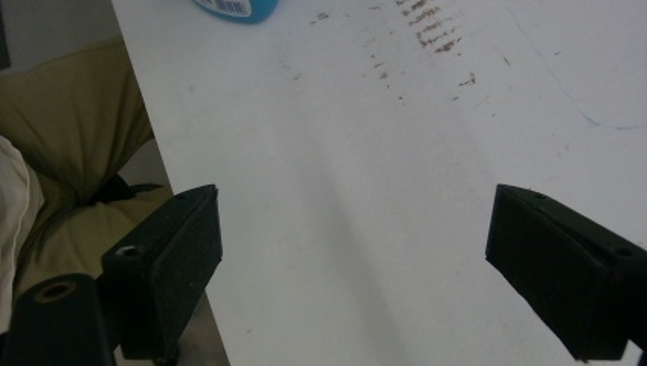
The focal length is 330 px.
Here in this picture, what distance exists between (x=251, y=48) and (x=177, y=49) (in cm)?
6.3

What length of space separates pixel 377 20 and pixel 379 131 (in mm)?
97

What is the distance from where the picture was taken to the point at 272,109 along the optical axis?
260mm

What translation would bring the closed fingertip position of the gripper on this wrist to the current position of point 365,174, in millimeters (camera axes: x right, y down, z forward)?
(22, -12, 131)

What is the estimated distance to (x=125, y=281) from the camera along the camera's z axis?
0.207 feet

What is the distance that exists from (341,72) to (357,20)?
0.161 feet

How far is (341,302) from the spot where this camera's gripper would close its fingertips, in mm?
136

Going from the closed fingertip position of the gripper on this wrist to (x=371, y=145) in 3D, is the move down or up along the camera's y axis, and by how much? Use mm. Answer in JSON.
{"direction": "up", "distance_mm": 34}

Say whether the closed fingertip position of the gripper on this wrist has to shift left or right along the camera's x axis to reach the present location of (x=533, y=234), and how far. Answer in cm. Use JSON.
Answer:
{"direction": "right", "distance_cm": 4.1}

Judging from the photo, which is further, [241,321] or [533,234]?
[241,321]

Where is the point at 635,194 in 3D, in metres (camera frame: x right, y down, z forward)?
(0.216, 0.008, 0.228)

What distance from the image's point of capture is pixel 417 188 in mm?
239

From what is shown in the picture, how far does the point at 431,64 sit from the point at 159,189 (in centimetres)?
35.9

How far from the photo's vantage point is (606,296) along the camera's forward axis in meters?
0.06

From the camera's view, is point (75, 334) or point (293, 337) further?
point (293, 337)

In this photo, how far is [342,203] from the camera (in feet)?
0.79

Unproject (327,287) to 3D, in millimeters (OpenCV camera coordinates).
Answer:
(3, 72, 229)

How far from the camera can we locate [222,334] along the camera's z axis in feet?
0.74

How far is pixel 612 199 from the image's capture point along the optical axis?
0.23m

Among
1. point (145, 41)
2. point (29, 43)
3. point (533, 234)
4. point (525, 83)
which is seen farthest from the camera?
point (29, 43)

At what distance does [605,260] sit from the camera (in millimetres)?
63

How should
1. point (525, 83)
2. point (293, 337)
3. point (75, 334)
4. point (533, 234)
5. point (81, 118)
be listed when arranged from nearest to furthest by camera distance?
point (75, 334), point (533, 234), point (293, 337), point (525, 83), point (81, 118)

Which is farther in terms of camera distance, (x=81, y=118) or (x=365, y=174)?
(x=81, y=118)

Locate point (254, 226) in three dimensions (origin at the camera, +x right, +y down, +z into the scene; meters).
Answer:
(-0.050, 0.032, 0.241)

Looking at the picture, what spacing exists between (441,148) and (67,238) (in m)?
0.42

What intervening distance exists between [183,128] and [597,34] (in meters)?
0.33

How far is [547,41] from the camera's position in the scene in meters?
0.26
